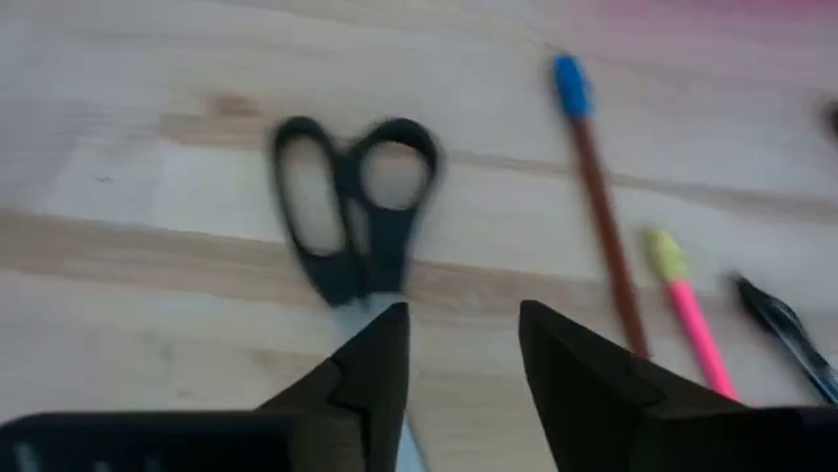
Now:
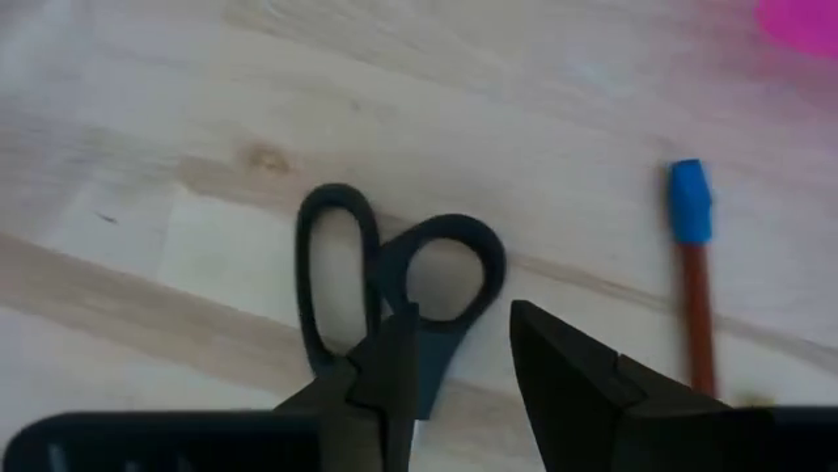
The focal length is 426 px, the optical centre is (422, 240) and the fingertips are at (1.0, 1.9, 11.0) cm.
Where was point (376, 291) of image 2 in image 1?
[342, 195]
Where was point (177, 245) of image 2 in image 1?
[168, 192]
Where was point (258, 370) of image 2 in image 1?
[257, 285]
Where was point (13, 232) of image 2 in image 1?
[13, 205]
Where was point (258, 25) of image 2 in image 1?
out of view
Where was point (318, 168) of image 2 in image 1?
[277, 105]
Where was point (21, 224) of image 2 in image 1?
[21, 197]
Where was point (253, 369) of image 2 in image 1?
[253, 285]
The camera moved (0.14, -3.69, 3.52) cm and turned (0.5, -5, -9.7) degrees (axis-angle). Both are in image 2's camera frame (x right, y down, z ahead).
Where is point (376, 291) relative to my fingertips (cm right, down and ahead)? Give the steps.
Match in image 1: (342, 195)
Lens distortion: small
Without the rotation = (342, 195) rotated by (-0.5, 5, 9.7) degrees = (388, 190)
Disparity in y = 190 - 291 = -101 px
Pixels from centre = 190 - 240 = -50 px
Depth = (focal length · move down - pixels from centre · move ahead) / disparity = (426 · (-3.69) - (-50) · 3.52) / (-101) = (-1571.94 - (-176)) / (-101) = -1395.94 / (-101) = 13.8 cm
Right of the camera = (x - centre x) · depth / focal length = (376 - 422) · 13.8 / 426 = -1.5 cm
Down from the camera = (y - centre y) · depth / focal length = (291 - 240) · 13.8 / 426 = 1.7 cm
Offset = (right, down, depth) - fingertips = (-1.5, 1.7, 13.8) - (1.0, 1.9, 11.0) = (-2.5, -0.2, 2.8) cm
If I closed now, would that point be between the fingertips? no
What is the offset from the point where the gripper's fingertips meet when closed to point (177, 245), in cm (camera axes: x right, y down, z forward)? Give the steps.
Match in image 1: (168, 192)
Lens distortion: small
Without the rotation = (168, 192) rotated by (-0.5, 5, 9.7) degrees = (227, 161)
Disparity in y = 161 - 245 = -84 px
Pixels from centre = 161 - 240 = -79 px
Depth = (focal length · move down - pixels from centre · move ahead) / disparity = (426 · (-3.69) - (-79) · 3.52) / (-84) = (-1571.94 - (-278.08)) / (-84) = -1293.86 / (-84) = 15.4 cm
Right of the camera = (x - centre x) · depth / focal length = (177 - 422) · 15.4 / 426 = -8.9 cm
Down from the camera = (y - centre y) · depth / focal length = (245 - 240) · 15.4 / 426 = 0.2 cm
Offset = (right, down, depth) - fingertips = (-8.9, 0.2, 15.4) - (1.0, 1.9, 11.0) = (-9.9, -1.7, 4.4) cm
If I closed now, would that point be between the fingertips? no
